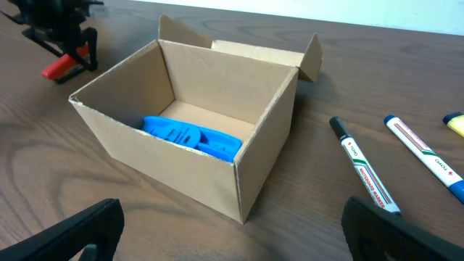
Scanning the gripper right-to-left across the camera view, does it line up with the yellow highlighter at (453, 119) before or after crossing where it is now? before
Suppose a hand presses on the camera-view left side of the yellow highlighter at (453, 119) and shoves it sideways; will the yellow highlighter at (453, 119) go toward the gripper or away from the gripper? away from the gripper
